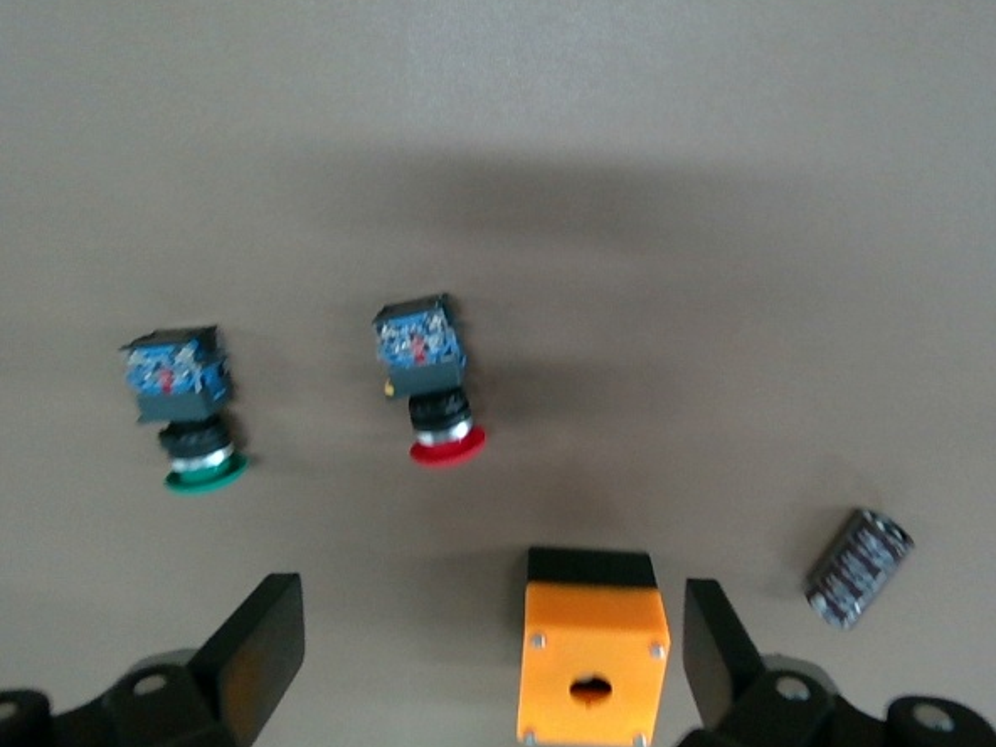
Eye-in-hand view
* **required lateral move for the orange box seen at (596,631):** right
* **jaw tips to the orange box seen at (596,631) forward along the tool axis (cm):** 14
